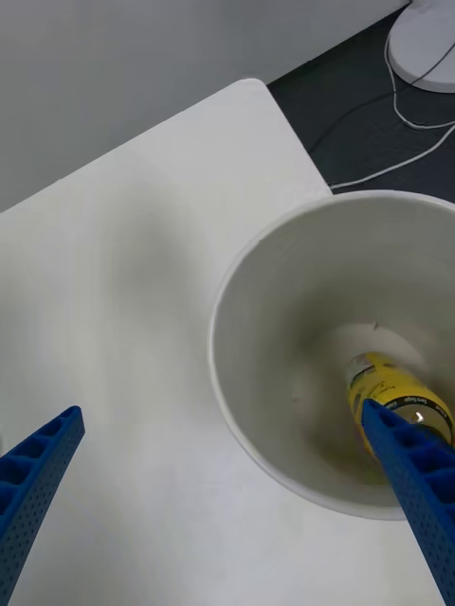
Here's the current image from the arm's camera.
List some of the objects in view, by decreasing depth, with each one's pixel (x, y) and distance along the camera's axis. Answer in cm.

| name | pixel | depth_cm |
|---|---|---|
| white round base | [421, 35] | 149.6 |
| white cable | [408, 122] | 142.6 |
| white cable | [429, 151] | 135.1 |
| white bucket | [336, 279] | 37.1 |
| yellow can | [377, 377] | 31.9 |

